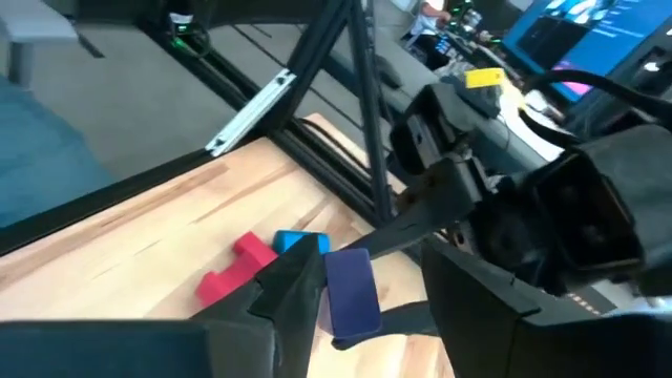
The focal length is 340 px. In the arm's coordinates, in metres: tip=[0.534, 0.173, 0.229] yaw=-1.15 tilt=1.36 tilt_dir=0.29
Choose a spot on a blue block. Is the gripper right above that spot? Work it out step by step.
Blue block: at (351, 284)
Where the gripper would land: (374, 249)
Gap right in the image ≈ -0.005 m
Gap up in the image ≈ -0.012 m
Image right, in the arm's axes = (cos(yaw), sin(yaw)) = (cos(-1.15), sin(-1.15)) = (0.408, -0.913)
Image up, in the arm's axes = (-sin(yaw), cos(yaw)) = (0.913, 0.408)
Move = gap right · image right + gap up · image up = -0.005 · (0.408, -0.913) + (-0.012) · (0.913, 0.408) = (-0.013, 0.000) m
Target = tip + move = (0.534, 0.173) + (-0.013, 0.000) = (0.521, 0.173) m
Length of the move = √((-0.013)² + 0.000²) = 0.013 m
Lined up (within 0.02 m)? 0.013 < 0.02, so yes
